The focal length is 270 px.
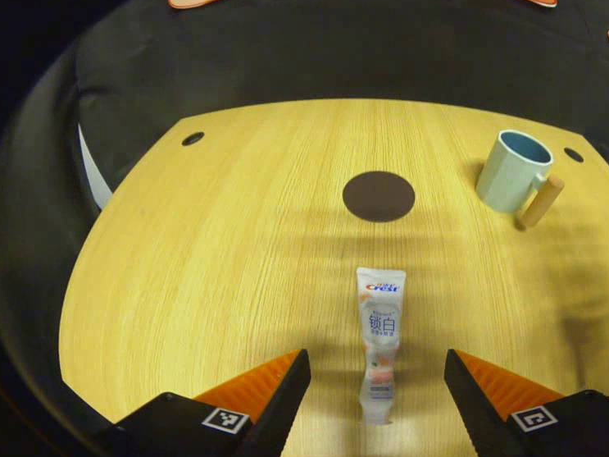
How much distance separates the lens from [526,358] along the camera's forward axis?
5.84 inches

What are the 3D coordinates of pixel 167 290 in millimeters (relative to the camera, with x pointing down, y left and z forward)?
(77, 170, 278)

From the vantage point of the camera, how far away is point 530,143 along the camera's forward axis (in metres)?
0.210

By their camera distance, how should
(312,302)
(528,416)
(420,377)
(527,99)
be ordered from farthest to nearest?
(527,99) → (312,302) → (420,377) → (528,416)

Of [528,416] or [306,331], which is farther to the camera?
[306,331]

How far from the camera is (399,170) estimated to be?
0.328 m

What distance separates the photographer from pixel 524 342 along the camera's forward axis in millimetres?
158

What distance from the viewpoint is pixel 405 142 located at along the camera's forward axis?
36.8cm

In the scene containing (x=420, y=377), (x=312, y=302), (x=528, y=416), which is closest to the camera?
(x=528, y=416)

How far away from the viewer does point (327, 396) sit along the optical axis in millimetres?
180

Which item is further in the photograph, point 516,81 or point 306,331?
point 516,81

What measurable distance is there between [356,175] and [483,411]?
12.44 inches

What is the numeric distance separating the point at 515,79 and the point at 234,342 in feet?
2.133

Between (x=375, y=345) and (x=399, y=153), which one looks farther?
(x=399, y=153)

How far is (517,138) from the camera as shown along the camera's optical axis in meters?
0.220

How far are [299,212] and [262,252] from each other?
6.8 centimetres

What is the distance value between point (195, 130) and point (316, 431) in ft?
2.042

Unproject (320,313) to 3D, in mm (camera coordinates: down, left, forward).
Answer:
(88, -12, 229)

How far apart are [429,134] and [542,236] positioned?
0.257 metres

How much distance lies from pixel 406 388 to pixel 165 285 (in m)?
0.287

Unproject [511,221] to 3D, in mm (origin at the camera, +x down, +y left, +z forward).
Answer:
(-14, -245, 244)

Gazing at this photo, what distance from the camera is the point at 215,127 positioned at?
1.676ft

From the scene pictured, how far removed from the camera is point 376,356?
0.622 ft
